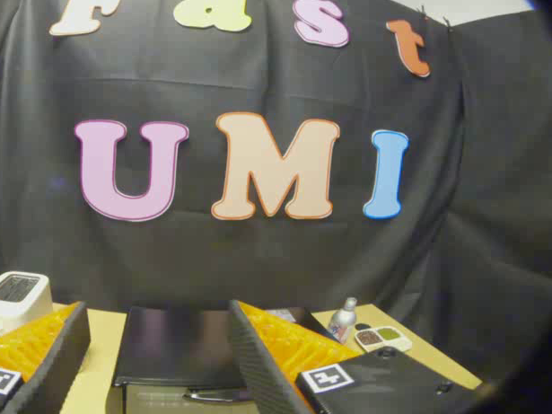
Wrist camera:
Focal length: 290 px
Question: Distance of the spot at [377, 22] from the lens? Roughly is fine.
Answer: 846 mm

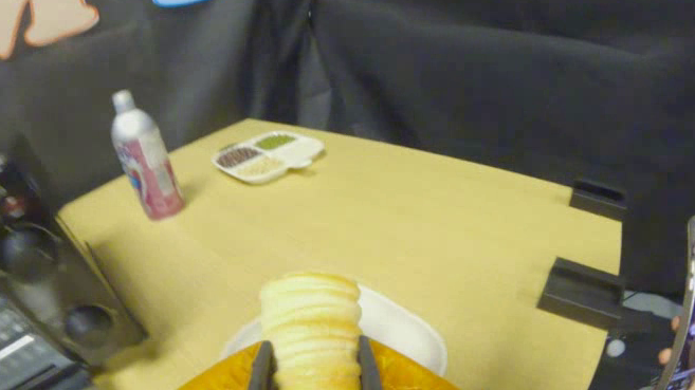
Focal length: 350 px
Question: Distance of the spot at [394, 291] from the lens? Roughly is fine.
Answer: 283 mm

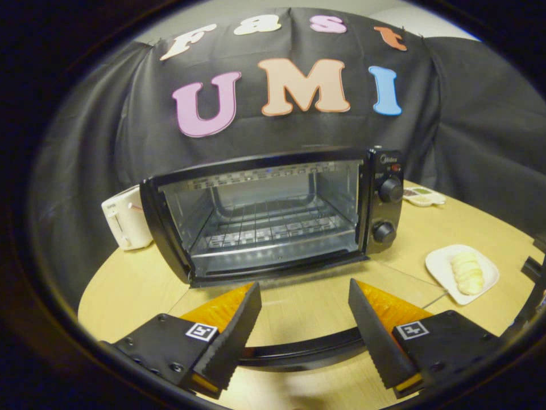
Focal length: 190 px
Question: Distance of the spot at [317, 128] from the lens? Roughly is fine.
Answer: 668 mm

